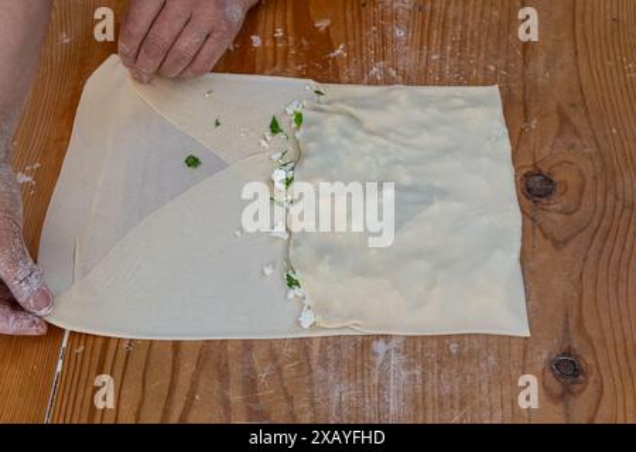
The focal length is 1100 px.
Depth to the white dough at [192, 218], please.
101.8 cm
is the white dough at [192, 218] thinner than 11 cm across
no
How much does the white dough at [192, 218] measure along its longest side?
43.0 cm
